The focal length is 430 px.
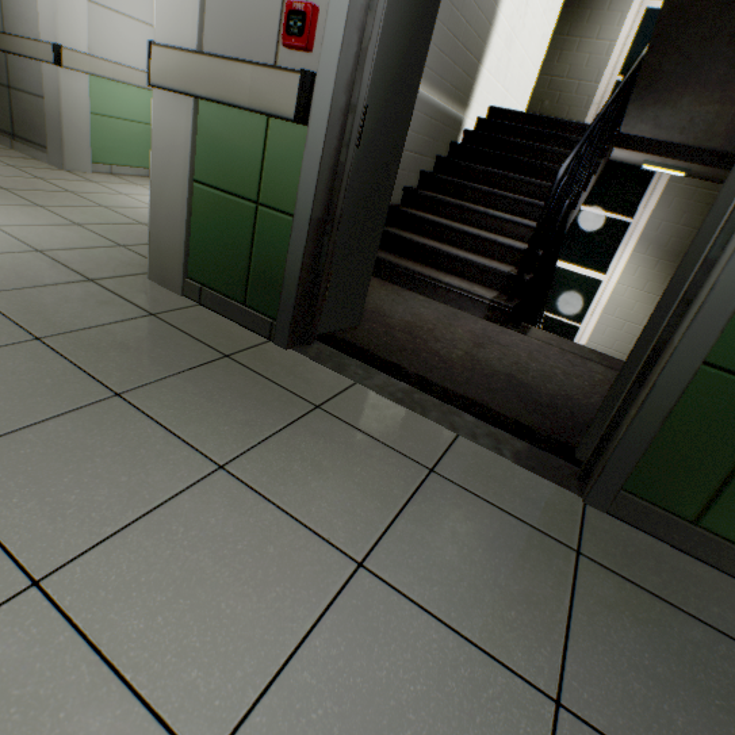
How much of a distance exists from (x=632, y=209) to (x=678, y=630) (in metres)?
6.87

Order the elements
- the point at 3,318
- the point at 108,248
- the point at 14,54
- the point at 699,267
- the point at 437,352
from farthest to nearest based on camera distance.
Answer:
the point at 14,54
the point at 108,248
the point at 437,352
the point at 3,318
the point at 699,267

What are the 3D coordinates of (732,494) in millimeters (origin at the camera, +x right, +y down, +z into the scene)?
(1129, 392, 1385)

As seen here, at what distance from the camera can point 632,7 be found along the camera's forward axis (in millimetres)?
5668

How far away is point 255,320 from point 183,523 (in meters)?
1.21

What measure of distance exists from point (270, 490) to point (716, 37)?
472 centimetres

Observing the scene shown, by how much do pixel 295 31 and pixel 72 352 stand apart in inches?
58.2

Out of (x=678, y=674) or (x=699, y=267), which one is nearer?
(x=678, y=674)

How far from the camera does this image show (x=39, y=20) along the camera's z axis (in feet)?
13.2

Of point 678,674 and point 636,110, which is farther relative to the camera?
point 636,110

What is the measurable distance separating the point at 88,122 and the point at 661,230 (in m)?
7.45

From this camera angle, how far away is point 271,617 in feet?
3.13

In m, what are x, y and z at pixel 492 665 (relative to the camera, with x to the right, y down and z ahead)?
(0.27, 0.66, 0.99)

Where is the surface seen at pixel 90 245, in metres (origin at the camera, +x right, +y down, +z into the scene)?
(-1.77, -0.78, 2.69)

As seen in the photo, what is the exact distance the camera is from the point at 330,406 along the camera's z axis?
68.5 inches

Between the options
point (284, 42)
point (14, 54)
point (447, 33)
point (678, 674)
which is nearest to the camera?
point (678, 674)

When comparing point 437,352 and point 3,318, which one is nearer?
point 3,318

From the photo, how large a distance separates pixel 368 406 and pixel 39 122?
5.26 m

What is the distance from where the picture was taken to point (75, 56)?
4125mm

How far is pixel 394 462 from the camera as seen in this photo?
1.53 meters

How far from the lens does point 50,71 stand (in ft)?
13.6

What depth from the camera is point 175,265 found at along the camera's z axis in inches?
90.2

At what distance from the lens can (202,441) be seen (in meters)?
1.38
